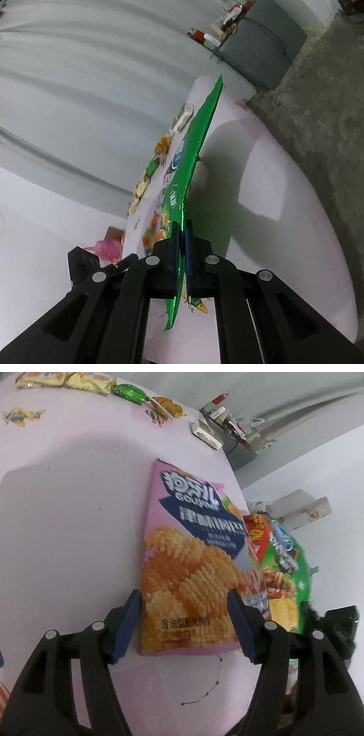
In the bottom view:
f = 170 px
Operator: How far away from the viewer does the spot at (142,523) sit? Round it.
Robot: 6 in
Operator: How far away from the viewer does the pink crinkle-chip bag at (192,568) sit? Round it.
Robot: 5 in
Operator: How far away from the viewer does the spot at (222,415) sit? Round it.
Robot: 31 in
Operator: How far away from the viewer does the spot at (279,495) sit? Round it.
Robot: 58 in
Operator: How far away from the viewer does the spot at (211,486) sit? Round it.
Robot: 9 in
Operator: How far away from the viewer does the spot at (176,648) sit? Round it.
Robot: 4 in
